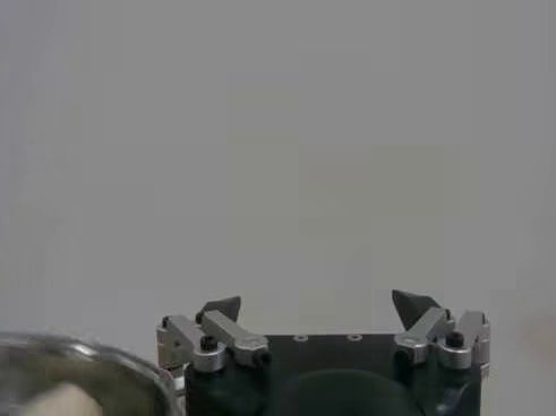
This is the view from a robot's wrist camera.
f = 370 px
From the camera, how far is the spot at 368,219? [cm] 49.0 cm
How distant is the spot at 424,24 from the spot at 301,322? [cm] 41.6 cm
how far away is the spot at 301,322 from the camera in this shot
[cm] 50.4 cm
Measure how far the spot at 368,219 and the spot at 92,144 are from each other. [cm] 38.3 cm
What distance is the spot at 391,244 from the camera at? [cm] 49.2 cm
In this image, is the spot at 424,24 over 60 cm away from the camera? no
